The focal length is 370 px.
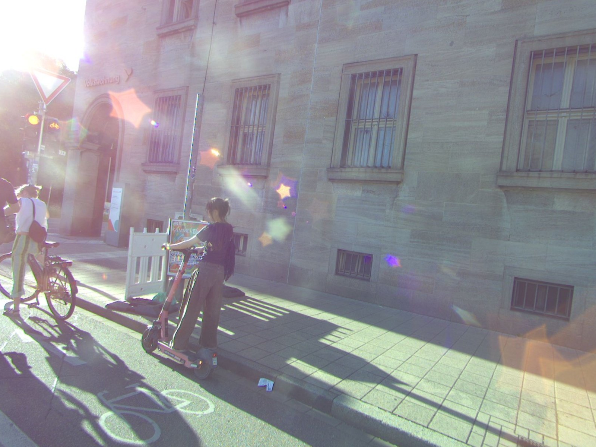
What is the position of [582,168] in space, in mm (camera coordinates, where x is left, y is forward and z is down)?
(-4565, 5637, -854)

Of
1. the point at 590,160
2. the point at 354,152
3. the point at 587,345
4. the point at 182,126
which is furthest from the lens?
the point at 182,126

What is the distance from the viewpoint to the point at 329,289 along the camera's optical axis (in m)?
7.72

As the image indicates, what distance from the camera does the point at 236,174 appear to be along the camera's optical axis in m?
9.41

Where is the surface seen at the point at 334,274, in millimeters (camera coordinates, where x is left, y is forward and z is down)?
(-777, 7711, 1035)

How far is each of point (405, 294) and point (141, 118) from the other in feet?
32.4

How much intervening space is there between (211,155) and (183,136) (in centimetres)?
133

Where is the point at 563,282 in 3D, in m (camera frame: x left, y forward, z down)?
(-4.11, 5.42, 0.88)

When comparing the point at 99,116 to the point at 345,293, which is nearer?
the point at 345,293

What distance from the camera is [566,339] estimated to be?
5.31m

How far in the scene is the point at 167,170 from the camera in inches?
434

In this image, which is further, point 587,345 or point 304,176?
point 304,176

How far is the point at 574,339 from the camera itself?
207 inches

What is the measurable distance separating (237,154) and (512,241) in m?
6.75

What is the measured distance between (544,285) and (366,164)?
3943mm

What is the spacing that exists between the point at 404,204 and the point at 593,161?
120 inches

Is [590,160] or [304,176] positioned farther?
[304,176]

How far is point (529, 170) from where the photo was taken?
19.2ft

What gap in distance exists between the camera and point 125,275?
7.94 metres

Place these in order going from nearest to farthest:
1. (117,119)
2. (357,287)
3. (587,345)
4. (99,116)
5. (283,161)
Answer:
1. (587,345)
2. (357,287)
3. (283,161)
4. (99,116)
5. (117,119)

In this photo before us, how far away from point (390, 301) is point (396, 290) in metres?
0.24

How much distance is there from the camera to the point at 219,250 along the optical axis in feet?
12.9

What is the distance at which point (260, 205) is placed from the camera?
903 cm
